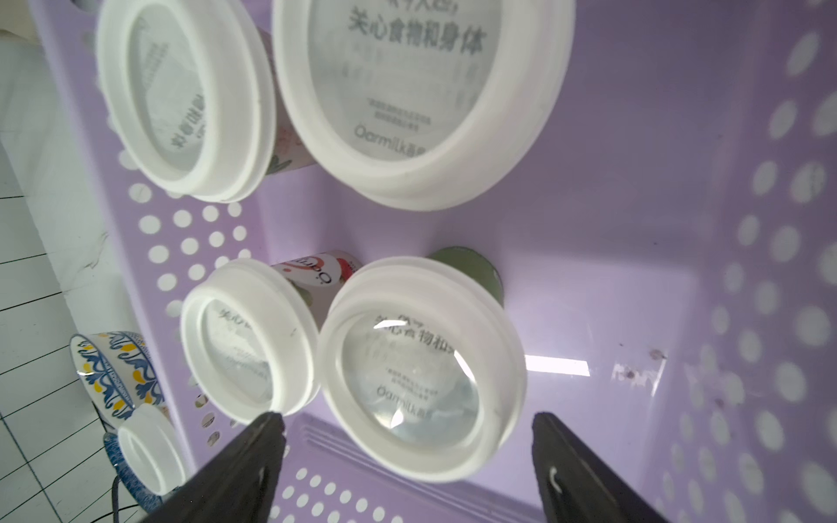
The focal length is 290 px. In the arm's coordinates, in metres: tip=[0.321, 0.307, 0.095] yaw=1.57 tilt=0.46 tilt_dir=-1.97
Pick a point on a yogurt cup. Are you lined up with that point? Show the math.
Yogurt cup: pixel (421, 371)
Going straight down, the gripper lands at: (419, 408)
Offset right in the image: about 0.000 m
Offset up in the image: about 0.014 m
Image right, in the arm's axes = (cos(yaw), sin(yaw)) = (cos(1.57), sin(1.57)) = (0.001, 1.000)
Image up, in the arm's axes = (-sin(yaw), cos(yaw)) = (-1.000, 0.001)
Move = offset right * image right + offset up * image up = 0.000 * (0.001, 1.000) + 0.014 * (-1.000, 0.001) = (-0.014, 0.000) m
Goal = tip + move = (0.321, 0.307) + (-0.014, 0.000) = (0.307, 0.307) m
Length of the move = sqrt((-0.014)^2 + 0.000^2) = 0.014 m
Lined up (within 0.02 m)? 0.014 < 0.02, so yes
